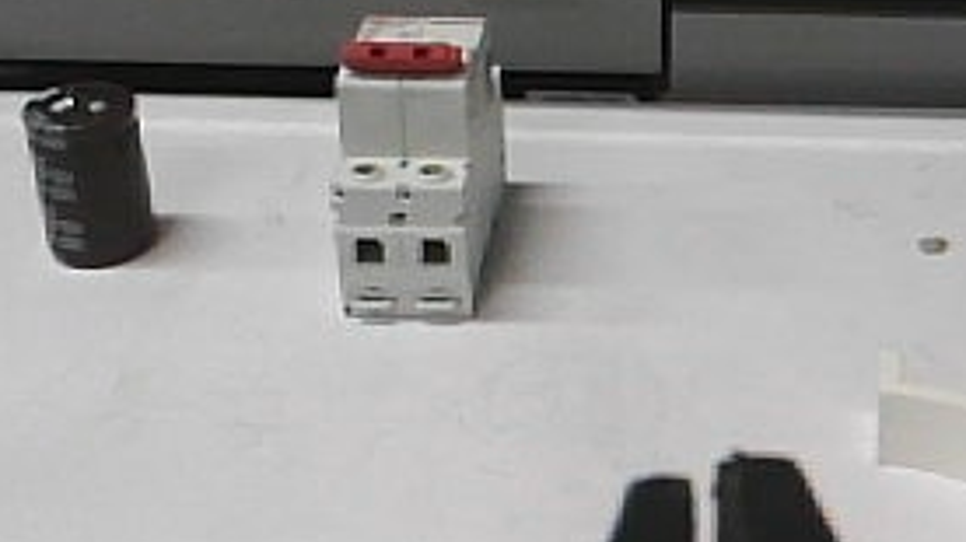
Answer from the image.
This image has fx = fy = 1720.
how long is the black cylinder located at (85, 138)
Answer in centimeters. Approximately 5.1 centimetres
